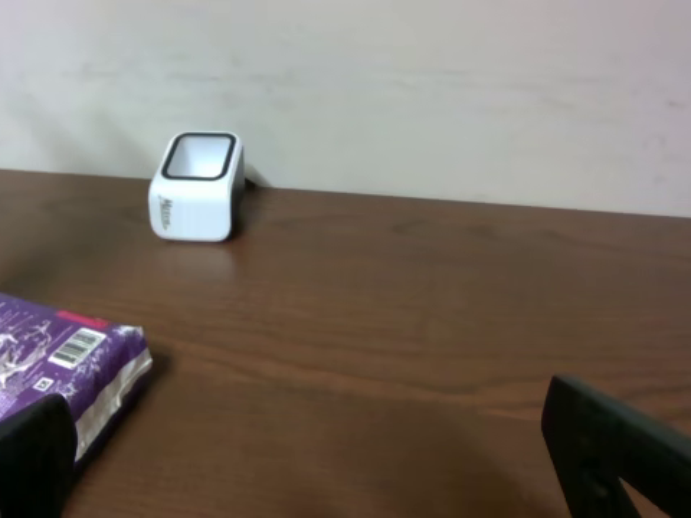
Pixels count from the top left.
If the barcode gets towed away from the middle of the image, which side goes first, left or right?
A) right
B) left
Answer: B
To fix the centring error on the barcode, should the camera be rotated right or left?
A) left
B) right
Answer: A
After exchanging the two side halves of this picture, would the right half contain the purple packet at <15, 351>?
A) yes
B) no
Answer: A
